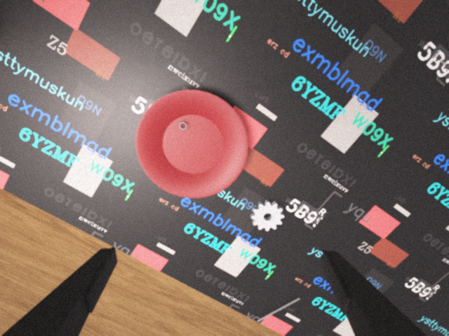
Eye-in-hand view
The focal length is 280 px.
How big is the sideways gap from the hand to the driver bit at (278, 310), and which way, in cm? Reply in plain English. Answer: The arm's lateral step to align the jaws with the driver bit at (278, 310) is 9.5 cm right.
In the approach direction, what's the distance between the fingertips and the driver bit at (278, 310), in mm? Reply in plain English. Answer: Counting only the direction the gripper points, the driver bit at (278, 310) is ahead of the jaw tips by 257 mm.
